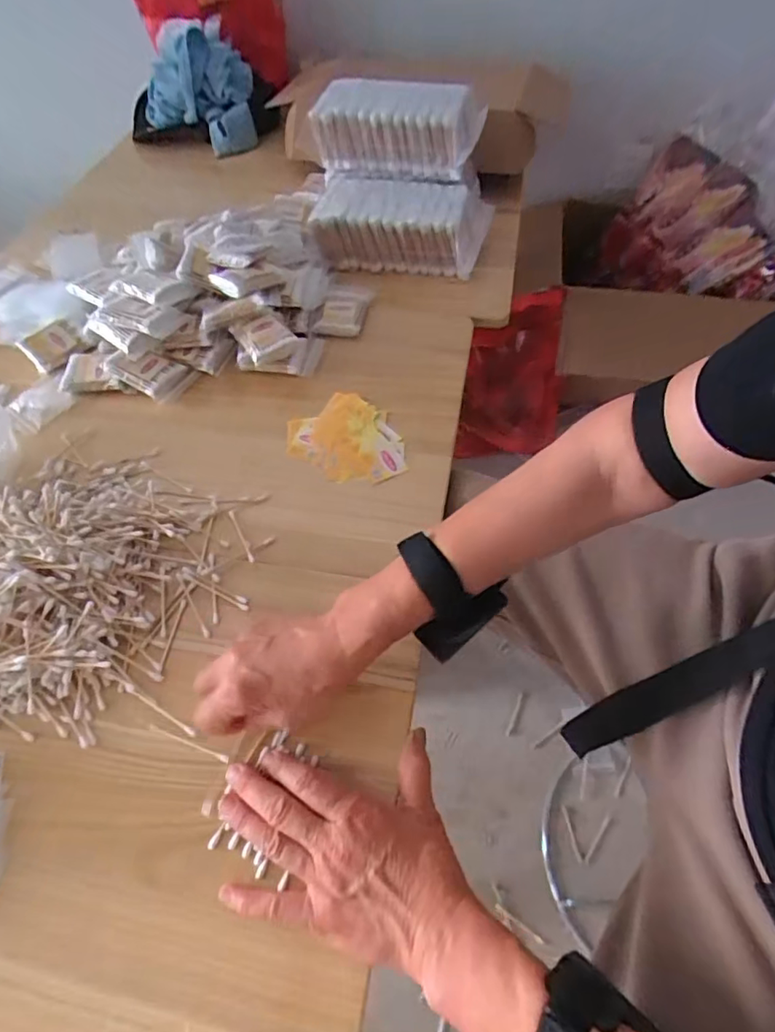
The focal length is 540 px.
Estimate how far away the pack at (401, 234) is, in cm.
75.5
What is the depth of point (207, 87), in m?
0.94
